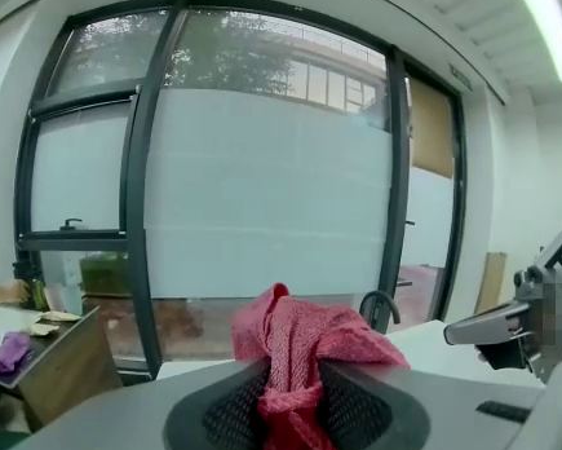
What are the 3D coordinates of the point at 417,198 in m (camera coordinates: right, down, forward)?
(1.089, -0.246, 1.377)

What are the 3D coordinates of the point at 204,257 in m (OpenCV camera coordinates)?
(-0.428, 0.176, 1.043)

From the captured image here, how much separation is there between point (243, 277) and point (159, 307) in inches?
21.73

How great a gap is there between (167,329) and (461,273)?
258.9 cm

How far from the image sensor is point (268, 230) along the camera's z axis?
43.86 inches

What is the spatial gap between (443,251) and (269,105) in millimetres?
1902

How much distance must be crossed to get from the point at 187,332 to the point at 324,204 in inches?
46.55

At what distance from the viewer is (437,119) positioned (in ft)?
4.737

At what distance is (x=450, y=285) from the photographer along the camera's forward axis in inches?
59.10

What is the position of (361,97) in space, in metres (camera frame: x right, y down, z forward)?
(0.551, -0.927, 1.242)

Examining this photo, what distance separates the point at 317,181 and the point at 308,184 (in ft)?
0.202

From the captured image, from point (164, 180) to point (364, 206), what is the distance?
122.9cm

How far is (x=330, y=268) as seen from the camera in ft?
3.986

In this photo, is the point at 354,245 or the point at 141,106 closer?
the point at 141,106

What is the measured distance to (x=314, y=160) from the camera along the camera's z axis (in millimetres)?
1166

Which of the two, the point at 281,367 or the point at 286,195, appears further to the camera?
the point at 286,195

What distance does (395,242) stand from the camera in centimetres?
127.1

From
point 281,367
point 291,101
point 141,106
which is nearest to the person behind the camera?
point 281,367

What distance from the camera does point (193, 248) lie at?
3.374ft

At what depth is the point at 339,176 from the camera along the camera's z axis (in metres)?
1.207

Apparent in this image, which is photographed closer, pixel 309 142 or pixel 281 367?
pixel 281 367

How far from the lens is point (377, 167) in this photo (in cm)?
128.2

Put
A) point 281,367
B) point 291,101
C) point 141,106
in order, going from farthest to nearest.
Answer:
point 291,101, point 141,106, point 281,367
